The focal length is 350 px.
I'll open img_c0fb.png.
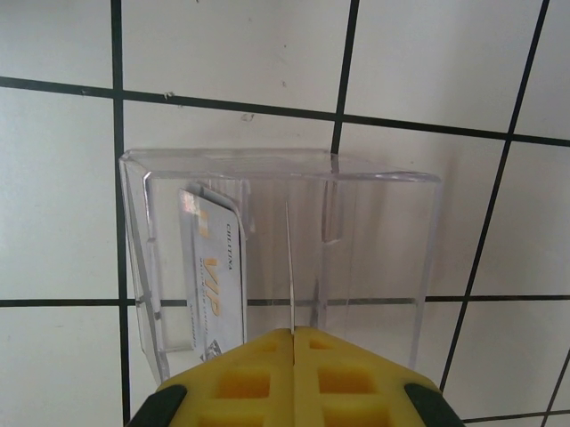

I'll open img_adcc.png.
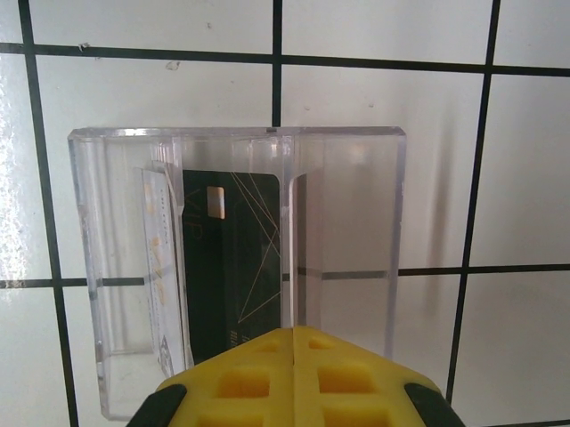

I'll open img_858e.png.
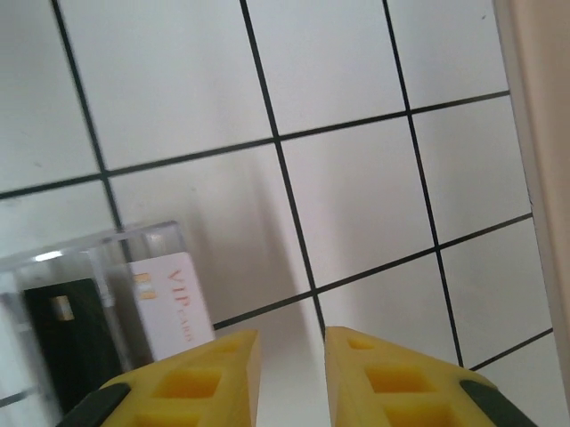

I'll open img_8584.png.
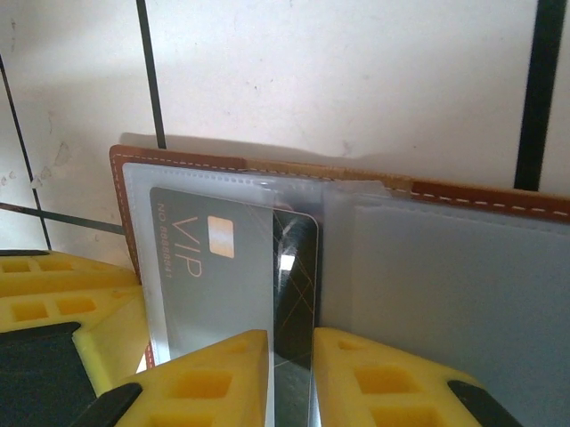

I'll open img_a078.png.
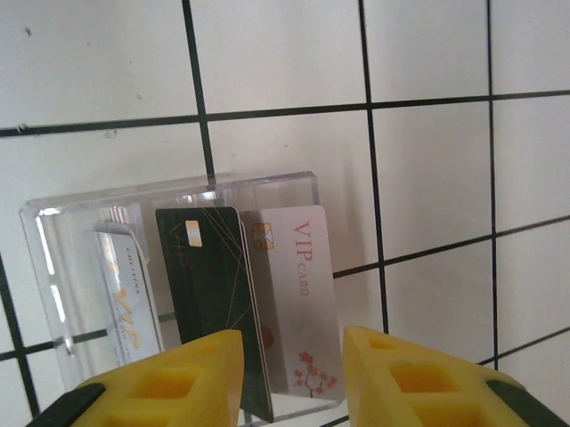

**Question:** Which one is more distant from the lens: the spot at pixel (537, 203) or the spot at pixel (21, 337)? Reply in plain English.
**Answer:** Measured from the camera, the farther of the spot at pixel (537, 203) and the spot at pixel (21, 337) is the spot at pixel (537, 203).

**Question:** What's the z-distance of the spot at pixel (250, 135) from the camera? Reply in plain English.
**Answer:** The camera sees the spot at pixel (250, 135) at a depth of 189 mm.

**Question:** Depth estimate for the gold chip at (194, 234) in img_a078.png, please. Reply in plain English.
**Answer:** The distance from the camera to the gold chip at (194, 234) in img_a078.png is 142 mm.

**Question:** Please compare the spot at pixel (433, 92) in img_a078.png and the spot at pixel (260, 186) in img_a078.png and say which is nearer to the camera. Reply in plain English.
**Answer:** Of the spot at pixel (433, 92) in img_a078.png and the spot at pixel (260, 186) in img_a078.png, the shallower in depth is the spot at pixel (260, 186) in img_a078.png.

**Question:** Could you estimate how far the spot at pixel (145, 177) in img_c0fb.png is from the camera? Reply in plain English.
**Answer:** The z-distance from the camera to the spot at pixel (145, 177) in img_c0fb.png is 160 mm.

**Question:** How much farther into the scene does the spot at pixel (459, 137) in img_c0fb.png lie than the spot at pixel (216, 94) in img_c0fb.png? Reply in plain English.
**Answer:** Subtracting the depth of the spot at pixel (216, 94) in img_c0fb.png from that of the spot at pixel (459, 137) in img_c0fb.png gives 30 mm.

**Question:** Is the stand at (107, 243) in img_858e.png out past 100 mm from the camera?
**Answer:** yes

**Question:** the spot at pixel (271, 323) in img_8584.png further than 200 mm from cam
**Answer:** no

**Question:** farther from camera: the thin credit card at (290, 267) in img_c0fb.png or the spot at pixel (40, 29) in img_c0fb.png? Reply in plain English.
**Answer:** Seen from the camera, of the thin credit card at (290, 267) in img_c0fb.png and the spot at pixel (40, 29) in img_c0fb.png the further one is the thin credit card at (290, 267) in img_c0fb.png.

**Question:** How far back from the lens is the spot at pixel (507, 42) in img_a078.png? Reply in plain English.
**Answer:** Looking through the camera, the spot at pixel (507, 42) in img_a078.png is about 244 mm away.

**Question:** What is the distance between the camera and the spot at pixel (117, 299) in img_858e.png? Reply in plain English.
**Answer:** By my estimate, the spot at pixel (117, 299) in img_858e.png is 151 mm from the camera.

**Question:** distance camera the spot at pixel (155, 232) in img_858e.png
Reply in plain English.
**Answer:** The photo places the spot at pixel (155, 232) in img_858e.png at a depth of 196 mm.

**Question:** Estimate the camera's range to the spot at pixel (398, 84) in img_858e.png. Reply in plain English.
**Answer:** The spot at pixel (398, 84) in img_858e.png lies at roughly 245 mm from the camera.

